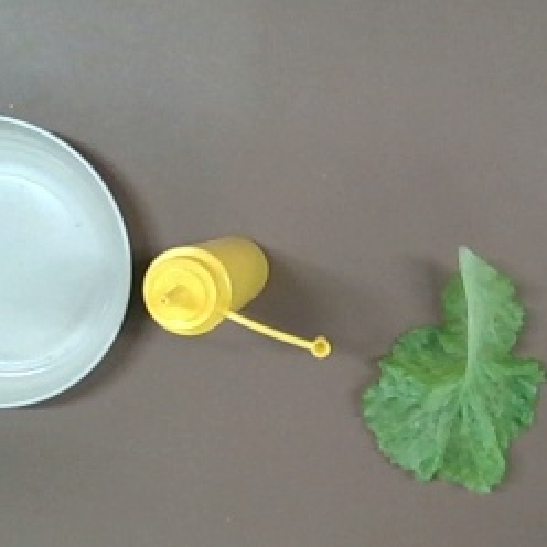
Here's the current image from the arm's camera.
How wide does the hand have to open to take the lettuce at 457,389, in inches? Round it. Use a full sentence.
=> The true width of the lettuce at 457,389 is 4 in.
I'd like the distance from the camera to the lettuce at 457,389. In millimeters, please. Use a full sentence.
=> The z-distance from the camera to the lettuce at 457,389 is 577 mm.
